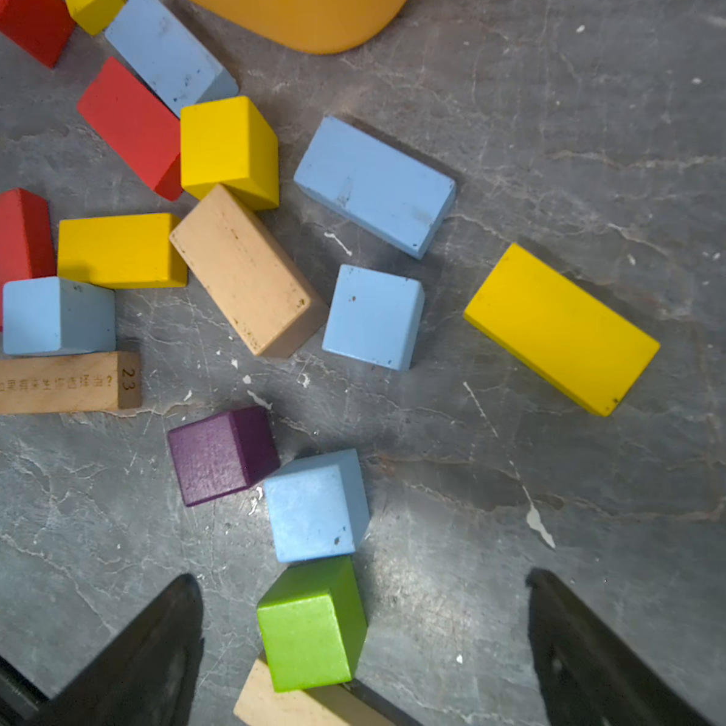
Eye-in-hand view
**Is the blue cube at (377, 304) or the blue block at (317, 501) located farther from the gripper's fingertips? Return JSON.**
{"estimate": "blue cube"}

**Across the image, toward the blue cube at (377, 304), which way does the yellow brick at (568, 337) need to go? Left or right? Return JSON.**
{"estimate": "left"}

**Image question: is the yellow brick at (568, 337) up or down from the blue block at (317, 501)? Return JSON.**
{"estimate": "up"}

